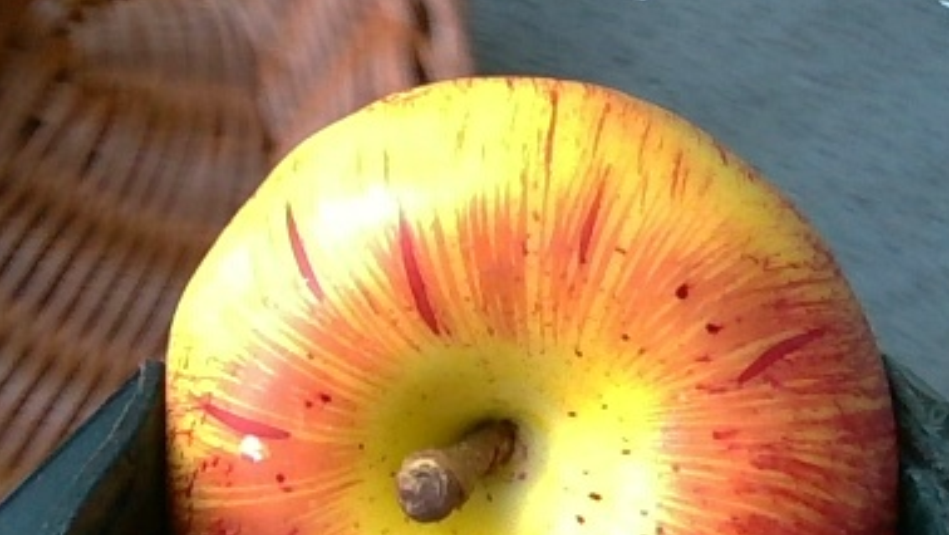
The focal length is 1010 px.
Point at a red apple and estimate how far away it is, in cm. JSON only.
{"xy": [528, 280], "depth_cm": 8.2}
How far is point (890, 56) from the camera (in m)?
0.307
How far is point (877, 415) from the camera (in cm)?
8.3
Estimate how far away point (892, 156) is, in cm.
29.6
